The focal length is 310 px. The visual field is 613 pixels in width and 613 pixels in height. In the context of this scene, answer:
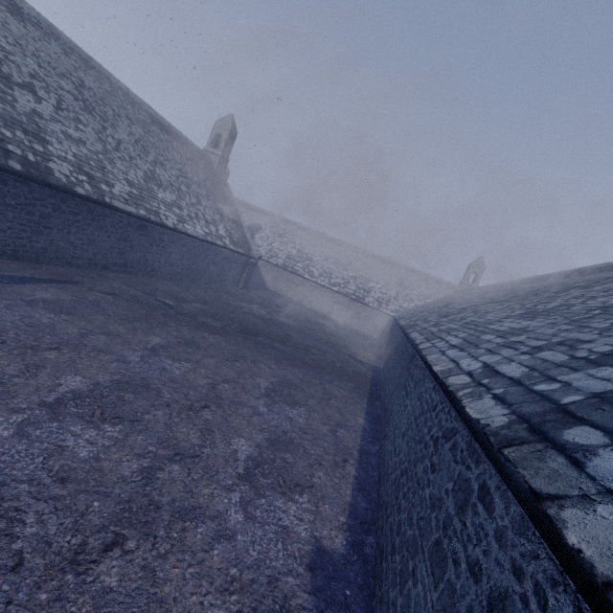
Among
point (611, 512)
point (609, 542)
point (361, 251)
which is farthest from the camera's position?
point (361, 251)

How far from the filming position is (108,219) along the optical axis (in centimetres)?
1277

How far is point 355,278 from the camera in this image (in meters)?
35.2

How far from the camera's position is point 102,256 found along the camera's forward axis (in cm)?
1320

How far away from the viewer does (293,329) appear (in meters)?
18.5

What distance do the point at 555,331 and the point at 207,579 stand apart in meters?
6.14

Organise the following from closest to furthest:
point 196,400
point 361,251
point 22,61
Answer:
point 196,400 < point 22,61 < point 361,251

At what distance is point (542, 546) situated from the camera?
6.08ft

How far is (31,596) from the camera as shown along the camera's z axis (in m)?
2.69

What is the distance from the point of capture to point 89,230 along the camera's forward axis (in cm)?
1222

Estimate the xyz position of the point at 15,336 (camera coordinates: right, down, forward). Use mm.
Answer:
(-5931, 616, 6254)

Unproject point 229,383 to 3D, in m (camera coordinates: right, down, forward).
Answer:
(-2.06, 2.06, 8.20)

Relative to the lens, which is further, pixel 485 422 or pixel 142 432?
pixel 142 432

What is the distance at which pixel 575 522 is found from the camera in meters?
1.54

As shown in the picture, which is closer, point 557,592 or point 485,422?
point 557,592

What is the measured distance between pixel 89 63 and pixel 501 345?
21.5m

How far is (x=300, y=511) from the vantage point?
490 centimetres

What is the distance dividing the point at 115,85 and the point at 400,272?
101 feet

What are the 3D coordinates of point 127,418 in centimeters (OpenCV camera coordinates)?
(-311, 194, 533)

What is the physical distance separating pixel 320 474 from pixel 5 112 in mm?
14023

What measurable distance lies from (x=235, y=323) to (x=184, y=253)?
21.4 feet

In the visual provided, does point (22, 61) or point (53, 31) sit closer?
point (22, 61)

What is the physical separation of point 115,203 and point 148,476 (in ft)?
39.6
